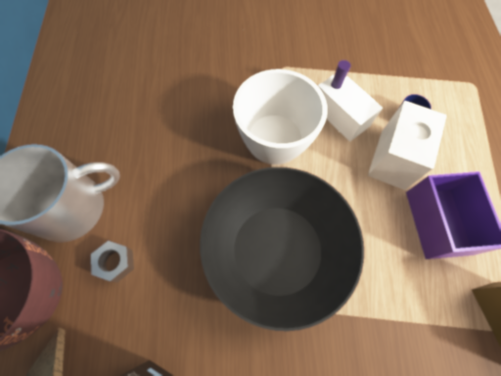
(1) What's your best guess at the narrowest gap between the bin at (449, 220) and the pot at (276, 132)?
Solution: Around 5.1 inches
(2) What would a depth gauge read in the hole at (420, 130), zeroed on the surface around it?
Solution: Around 0.3 inches
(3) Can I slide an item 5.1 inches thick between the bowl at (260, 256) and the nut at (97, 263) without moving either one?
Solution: Nope
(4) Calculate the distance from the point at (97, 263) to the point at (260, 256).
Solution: Around 7.1 inches
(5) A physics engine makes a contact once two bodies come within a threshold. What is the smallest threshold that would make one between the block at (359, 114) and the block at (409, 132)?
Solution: Around 0.7 inches
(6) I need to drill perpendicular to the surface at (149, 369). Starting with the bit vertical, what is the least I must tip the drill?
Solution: Around 90°
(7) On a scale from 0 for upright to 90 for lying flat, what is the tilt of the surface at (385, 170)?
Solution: Around 0°
